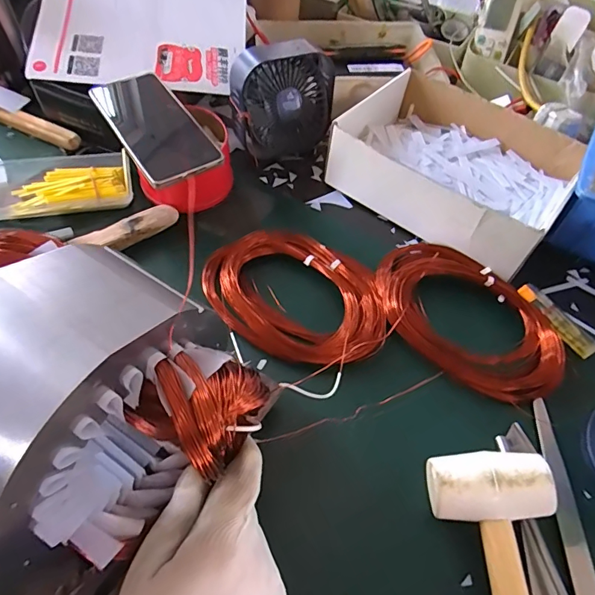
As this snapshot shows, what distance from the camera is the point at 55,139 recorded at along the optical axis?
1.798 ft

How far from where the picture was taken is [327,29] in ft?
2.215

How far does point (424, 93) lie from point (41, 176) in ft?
1.547

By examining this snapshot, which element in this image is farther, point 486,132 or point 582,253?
point 486,132

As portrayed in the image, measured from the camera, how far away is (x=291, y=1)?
68.7cm

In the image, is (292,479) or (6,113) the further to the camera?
(6,113)

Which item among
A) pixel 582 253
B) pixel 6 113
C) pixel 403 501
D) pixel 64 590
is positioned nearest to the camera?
pixel 64 590

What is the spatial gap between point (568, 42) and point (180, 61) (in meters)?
0.502

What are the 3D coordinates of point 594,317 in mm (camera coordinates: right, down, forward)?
(300, 20, 454)

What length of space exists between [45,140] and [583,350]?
64.2 cm

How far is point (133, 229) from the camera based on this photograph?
1.504 feet

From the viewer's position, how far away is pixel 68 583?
0.274 meters

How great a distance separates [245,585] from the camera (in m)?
0.222

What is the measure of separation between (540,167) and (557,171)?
19mm

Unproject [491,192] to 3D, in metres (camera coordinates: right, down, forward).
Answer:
(0.215, -0.116, 0.497)

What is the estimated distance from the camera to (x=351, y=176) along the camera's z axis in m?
0.511

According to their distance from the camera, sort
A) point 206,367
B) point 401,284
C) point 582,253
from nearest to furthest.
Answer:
point 206,367, point 401,284, point 582,253

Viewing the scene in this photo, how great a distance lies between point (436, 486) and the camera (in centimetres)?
31.1

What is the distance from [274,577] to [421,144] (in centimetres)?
46.8

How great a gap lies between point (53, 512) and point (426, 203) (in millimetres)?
401

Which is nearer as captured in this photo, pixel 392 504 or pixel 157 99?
pixel 392 504

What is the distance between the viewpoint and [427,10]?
71.9 cm

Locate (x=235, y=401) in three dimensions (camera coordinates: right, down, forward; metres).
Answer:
(-0.029, 0.048, 0.206)
